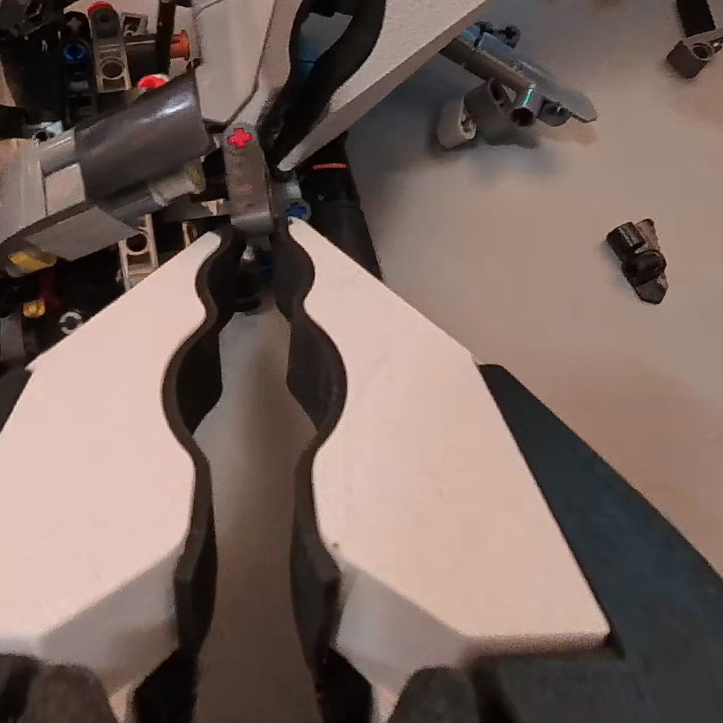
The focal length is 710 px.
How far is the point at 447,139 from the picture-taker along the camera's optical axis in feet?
0.671

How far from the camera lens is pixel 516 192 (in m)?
0.208

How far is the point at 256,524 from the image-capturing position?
167mm

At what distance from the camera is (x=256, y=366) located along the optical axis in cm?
17.8

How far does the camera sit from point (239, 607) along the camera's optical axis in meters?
0.161

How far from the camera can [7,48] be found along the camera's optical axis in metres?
0.143

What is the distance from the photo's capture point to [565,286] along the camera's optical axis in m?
0.201

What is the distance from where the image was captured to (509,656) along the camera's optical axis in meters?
0.067

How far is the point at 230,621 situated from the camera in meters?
0.160

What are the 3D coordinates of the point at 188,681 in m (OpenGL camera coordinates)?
(-0.038, -0.067, -0.154)
